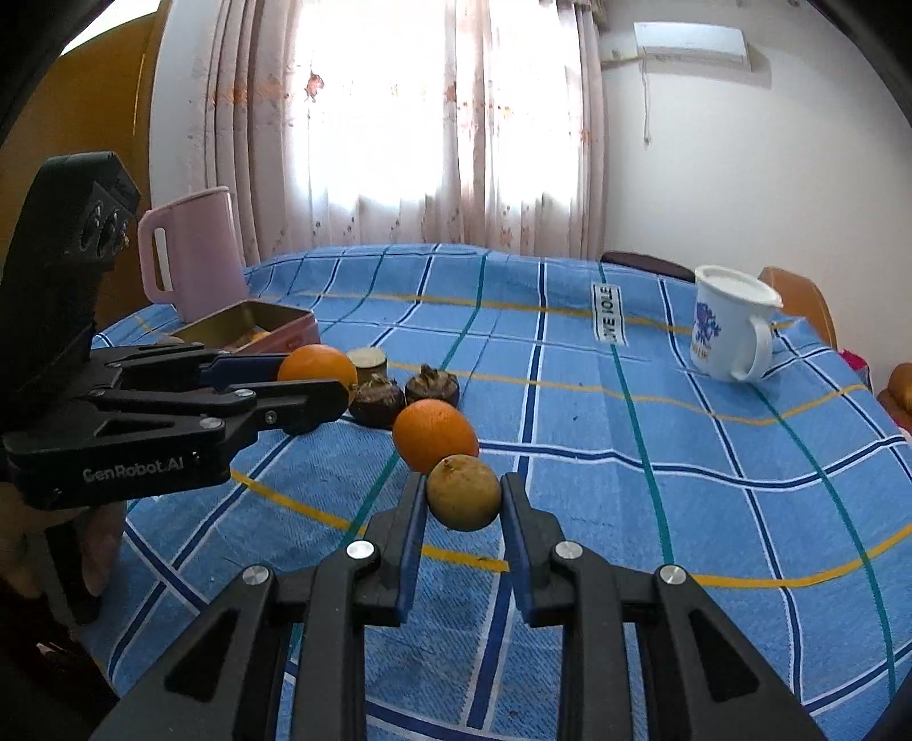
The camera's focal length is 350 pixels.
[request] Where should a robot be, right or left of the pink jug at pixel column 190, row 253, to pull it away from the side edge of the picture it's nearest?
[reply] right
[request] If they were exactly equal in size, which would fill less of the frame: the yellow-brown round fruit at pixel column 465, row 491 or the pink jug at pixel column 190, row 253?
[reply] the pink jug
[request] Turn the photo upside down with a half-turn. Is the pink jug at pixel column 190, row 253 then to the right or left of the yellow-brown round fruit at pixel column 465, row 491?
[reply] right
